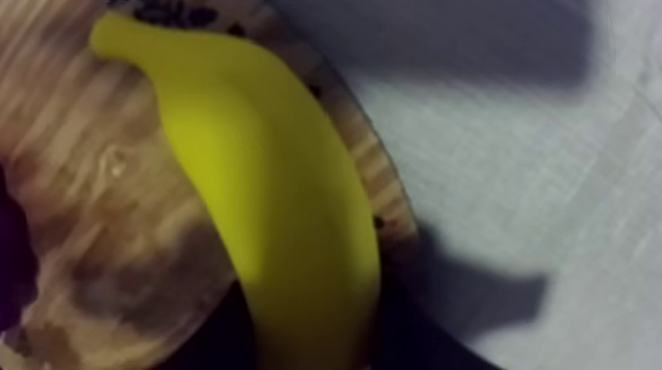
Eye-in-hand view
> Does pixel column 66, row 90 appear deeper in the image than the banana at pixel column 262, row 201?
yep
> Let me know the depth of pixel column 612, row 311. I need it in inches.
around 6.6 in
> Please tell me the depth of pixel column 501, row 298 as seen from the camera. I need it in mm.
around 167 mm
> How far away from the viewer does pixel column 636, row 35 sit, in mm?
around 137 mm
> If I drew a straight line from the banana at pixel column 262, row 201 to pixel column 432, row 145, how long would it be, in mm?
around 69 mm
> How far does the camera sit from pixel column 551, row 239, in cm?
around 16.0 cm
